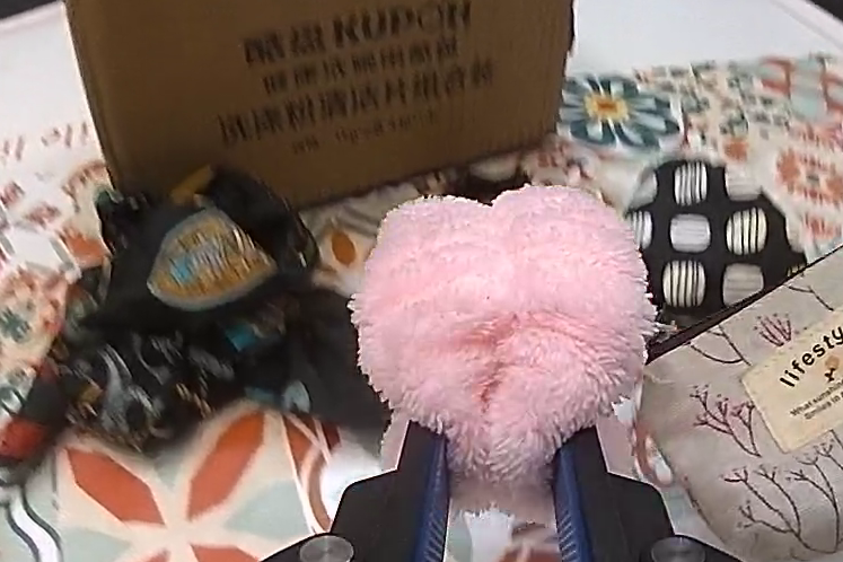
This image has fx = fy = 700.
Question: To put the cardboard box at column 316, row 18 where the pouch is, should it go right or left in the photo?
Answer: right

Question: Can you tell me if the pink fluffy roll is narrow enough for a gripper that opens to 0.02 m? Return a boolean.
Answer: false

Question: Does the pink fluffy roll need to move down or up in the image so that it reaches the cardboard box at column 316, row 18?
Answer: up

